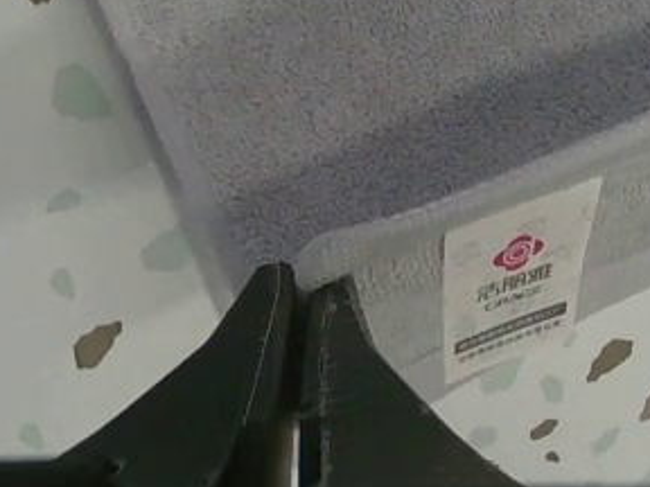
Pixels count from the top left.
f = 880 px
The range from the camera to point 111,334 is 23 cm.
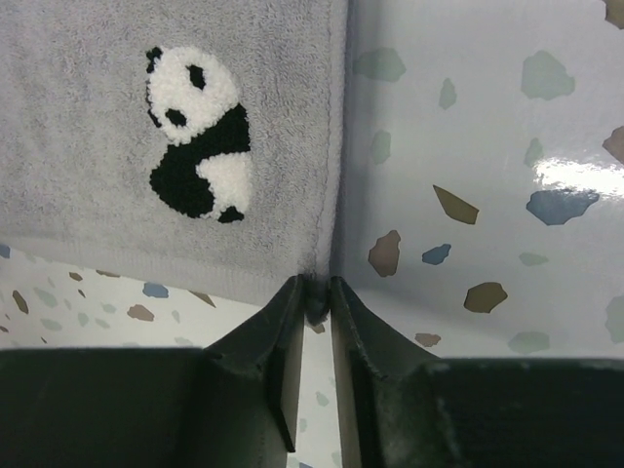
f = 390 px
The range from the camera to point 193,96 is 14 cm.
